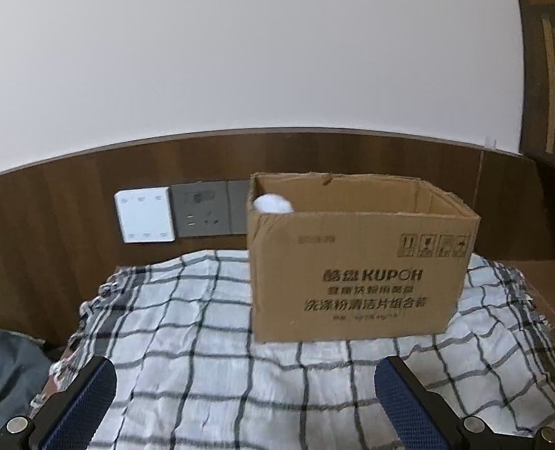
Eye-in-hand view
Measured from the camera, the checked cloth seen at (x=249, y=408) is 25.1 cm away.
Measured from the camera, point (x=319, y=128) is 45.6 cm away.
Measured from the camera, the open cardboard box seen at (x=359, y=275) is 29.5 cm away.
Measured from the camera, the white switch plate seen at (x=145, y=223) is 46.5 cm away.
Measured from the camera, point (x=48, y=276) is 51.1 cm away.
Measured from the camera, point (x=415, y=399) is 7.4 cm away.
